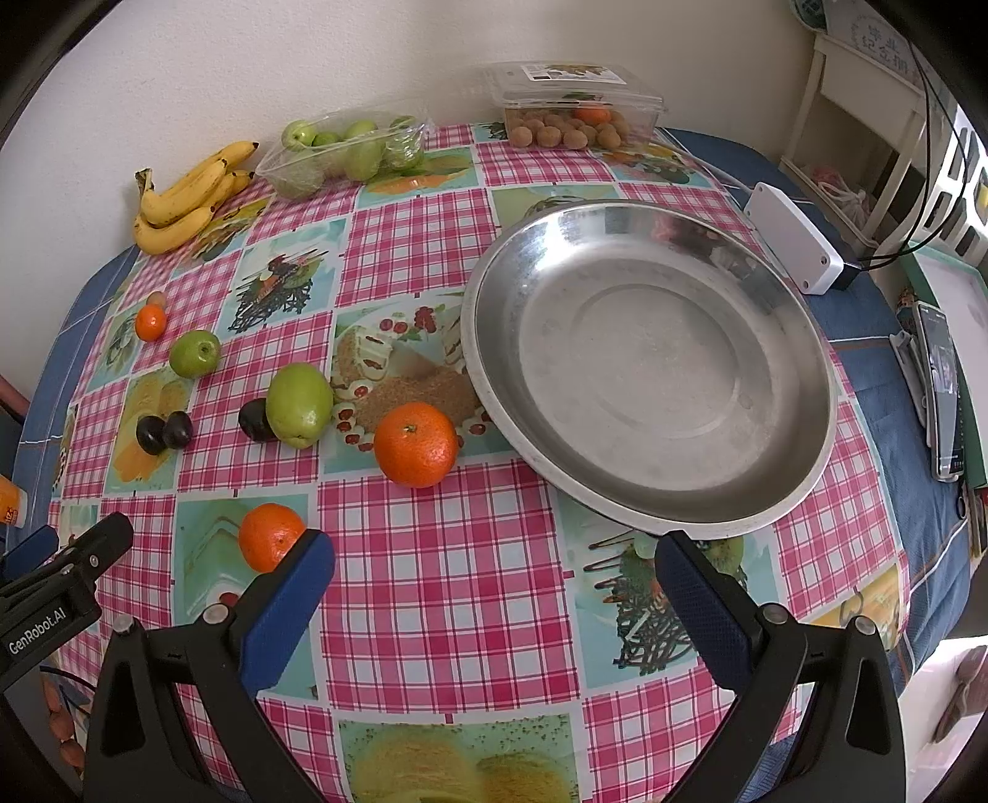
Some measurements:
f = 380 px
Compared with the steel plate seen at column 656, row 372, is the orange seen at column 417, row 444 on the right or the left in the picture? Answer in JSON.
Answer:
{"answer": "left"}
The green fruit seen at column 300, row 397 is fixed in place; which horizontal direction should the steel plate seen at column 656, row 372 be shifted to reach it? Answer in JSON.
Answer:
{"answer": "left"}
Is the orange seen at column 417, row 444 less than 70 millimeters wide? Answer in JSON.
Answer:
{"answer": true}
